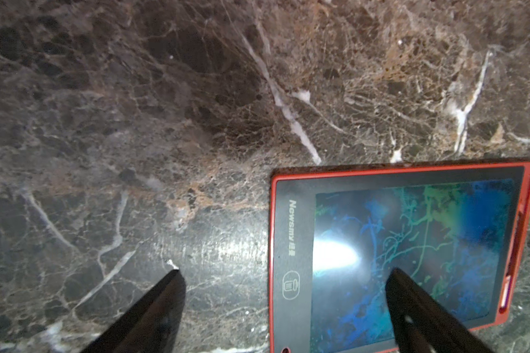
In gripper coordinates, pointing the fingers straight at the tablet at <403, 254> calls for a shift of 0.09 metres right and 0.05 metres down.
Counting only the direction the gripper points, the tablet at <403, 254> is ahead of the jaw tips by 0.06 metres.
